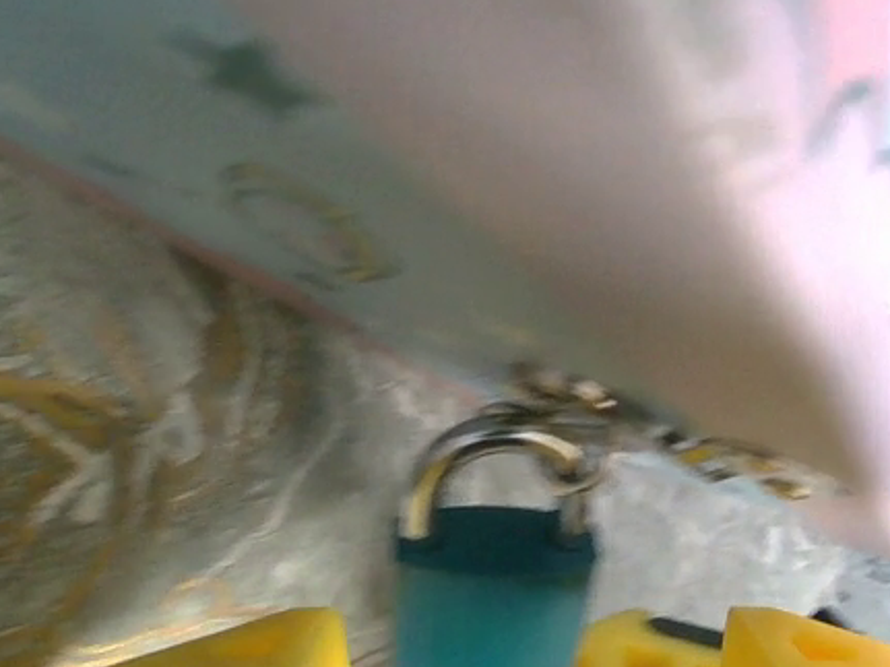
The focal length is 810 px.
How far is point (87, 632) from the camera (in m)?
0.093
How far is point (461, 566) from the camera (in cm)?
8.8
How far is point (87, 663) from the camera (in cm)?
9.3
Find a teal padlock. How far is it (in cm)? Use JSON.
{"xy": [492, 575], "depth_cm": 8.8}
